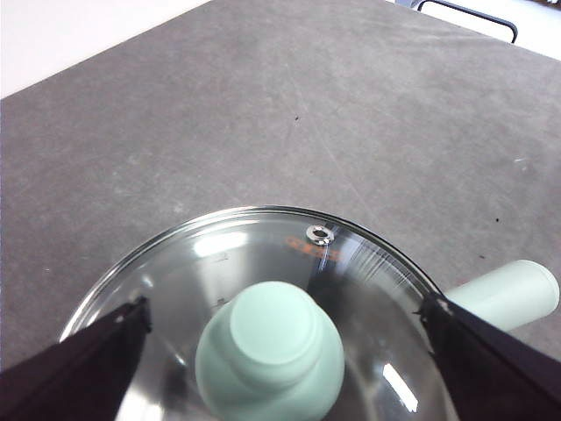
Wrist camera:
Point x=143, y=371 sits 14cm from the camera.
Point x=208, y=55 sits 55cm from the camera.
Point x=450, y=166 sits 44cm from the camera.
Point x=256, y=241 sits 17cm from the camera.
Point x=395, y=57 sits 58cm from the camera.
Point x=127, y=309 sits 11cm from the camera.
